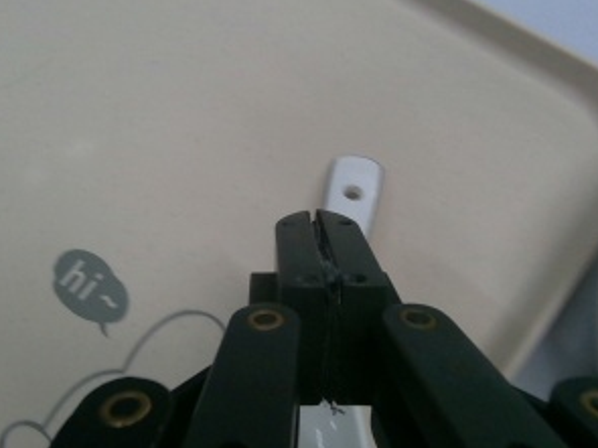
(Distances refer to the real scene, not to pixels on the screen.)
The distance separating point (183, 140) and point (122, 110) is roughly 3 centimeters.
Seen from the camera, point (90, 414) lies at a depth of 5 centimeters.
The distance from the camera to point (542, 136) comes out to 17 centimeters.
